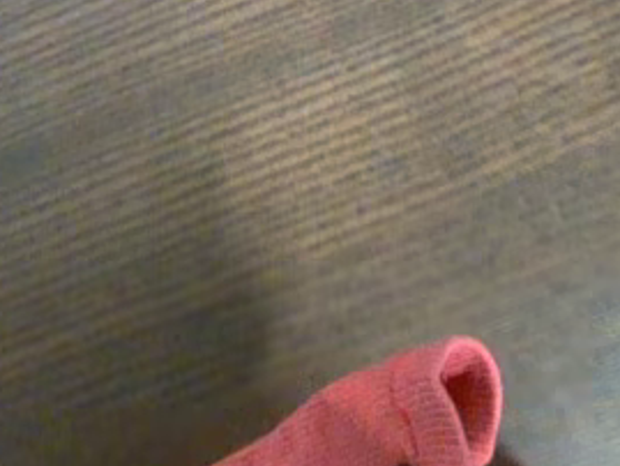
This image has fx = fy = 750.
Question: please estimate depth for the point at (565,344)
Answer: 13.8 cm

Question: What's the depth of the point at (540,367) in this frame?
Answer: 13.8 cm

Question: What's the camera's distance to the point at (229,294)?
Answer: 14.9 cm

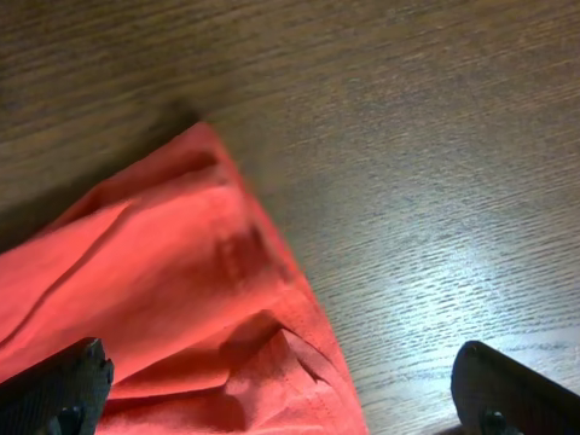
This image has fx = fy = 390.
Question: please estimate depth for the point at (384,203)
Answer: 17.7 cm

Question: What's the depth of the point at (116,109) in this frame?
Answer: 15.0 cm

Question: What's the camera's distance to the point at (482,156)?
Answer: 17.6 cm

